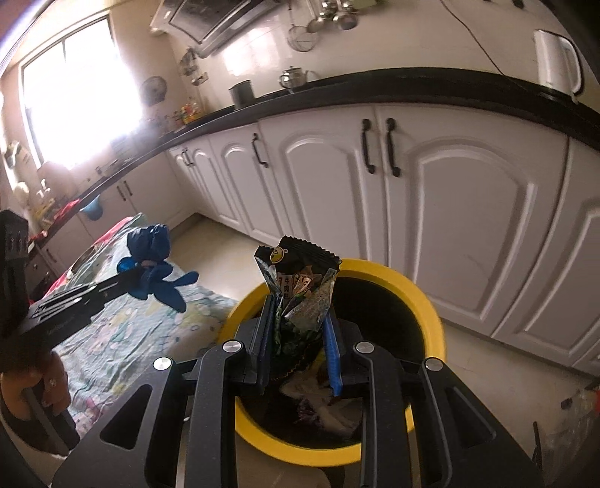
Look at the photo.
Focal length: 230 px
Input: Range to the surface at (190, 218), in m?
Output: 1.749 metres
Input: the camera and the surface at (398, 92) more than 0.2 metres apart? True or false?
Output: true
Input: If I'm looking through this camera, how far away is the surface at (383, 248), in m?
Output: 0.619 metres
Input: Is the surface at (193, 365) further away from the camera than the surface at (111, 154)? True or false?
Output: false
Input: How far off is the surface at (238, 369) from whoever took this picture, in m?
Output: 0.070 metres
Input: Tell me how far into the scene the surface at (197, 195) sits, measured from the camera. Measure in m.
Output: 1.495 metres
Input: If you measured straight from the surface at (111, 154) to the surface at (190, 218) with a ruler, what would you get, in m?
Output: 1.055 metres
